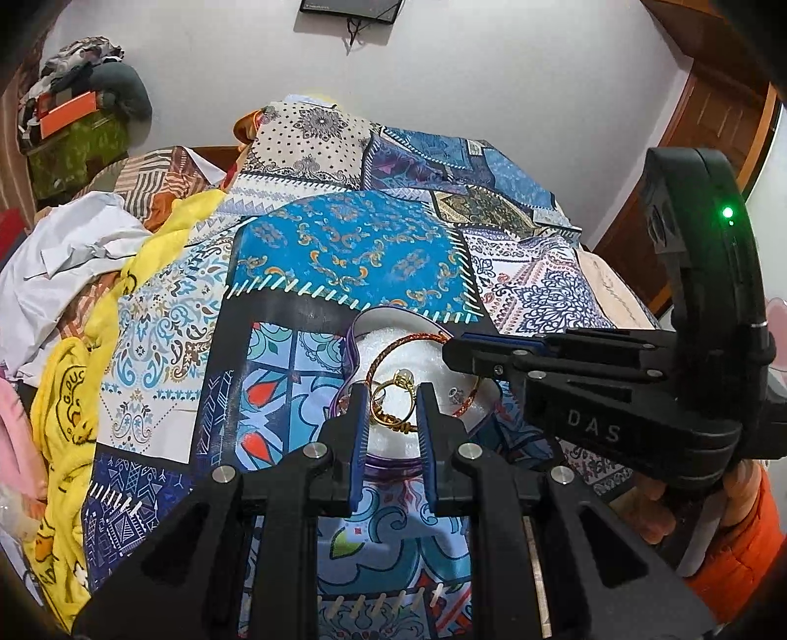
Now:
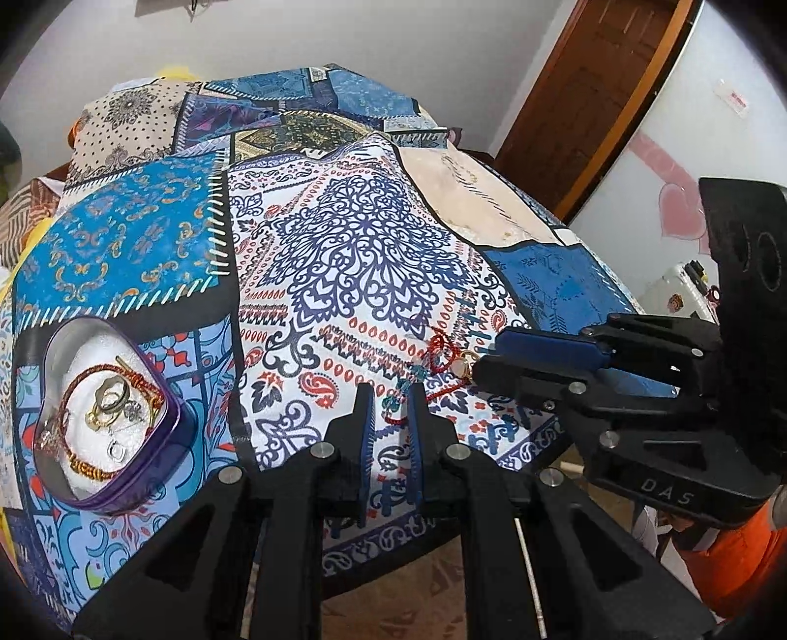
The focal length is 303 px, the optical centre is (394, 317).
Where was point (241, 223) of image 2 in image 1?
[481, 279]
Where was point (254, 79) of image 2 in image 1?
[419, 136]
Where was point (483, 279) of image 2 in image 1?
hidden
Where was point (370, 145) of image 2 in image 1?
[563, 246]
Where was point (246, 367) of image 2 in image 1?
hidden
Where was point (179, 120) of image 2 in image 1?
[365, 155]
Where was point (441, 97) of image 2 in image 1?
[555, 185]
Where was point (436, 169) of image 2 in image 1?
[594, 273]
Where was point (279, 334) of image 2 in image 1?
hidden
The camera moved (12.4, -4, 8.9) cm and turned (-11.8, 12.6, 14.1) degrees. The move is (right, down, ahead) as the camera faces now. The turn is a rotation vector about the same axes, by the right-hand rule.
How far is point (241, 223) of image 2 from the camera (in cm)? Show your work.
Same point in image 1: (481, 279)
Lens distortion: too large to triangulate
Depth by eye ≈ 20.7 cm
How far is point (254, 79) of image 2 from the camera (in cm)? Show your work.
Same point in image 1: (419, 136)
Lens distortion: too large to triangulate
Depth by eye ≈ 50.2 cm
